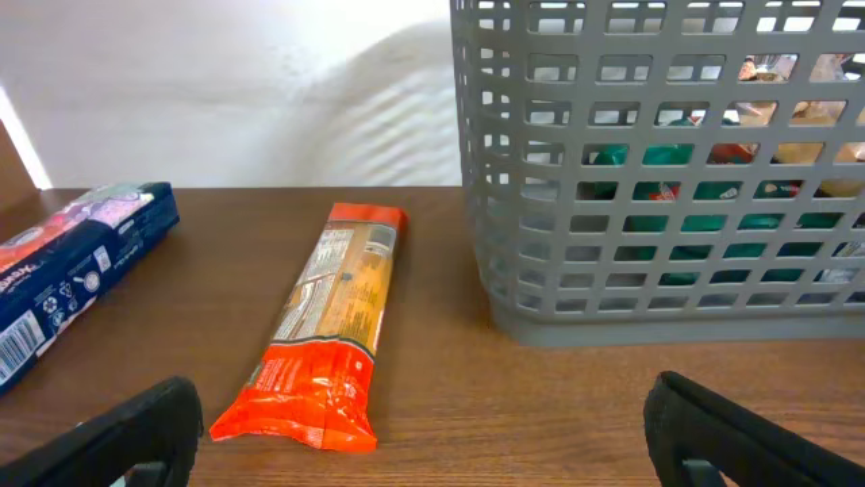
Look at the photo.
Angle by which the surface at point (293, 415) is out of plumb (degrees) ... 18
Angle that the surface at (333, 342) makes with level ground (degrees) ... 1
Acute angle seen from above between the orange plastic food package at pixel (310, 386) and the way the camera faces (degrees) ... 4
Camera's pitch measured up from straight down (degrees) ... 60
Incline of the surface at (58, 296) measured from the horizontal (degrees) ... 86
